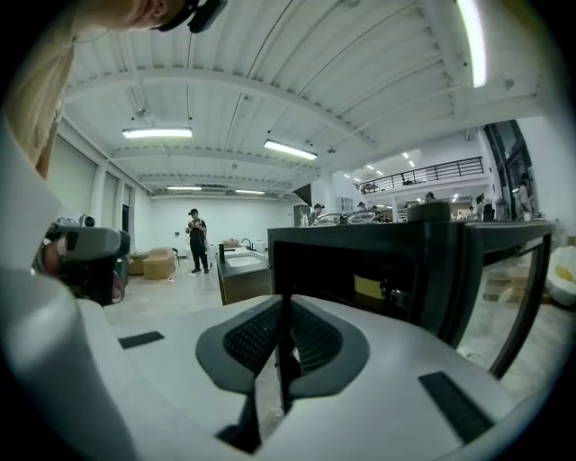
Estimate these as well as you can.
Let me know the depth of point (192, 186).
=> 424 centimeters.
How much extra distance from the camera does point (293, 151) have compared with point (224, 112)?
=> 89 centimeters.
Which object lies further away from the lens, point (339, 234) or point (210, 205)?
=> Point (210, 205).
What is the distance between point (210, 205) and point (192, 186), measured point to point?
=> 120 centimeters.
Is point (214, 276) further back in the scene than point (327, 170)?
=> No.
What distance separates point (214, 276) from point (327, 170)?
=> 436 centimeters.
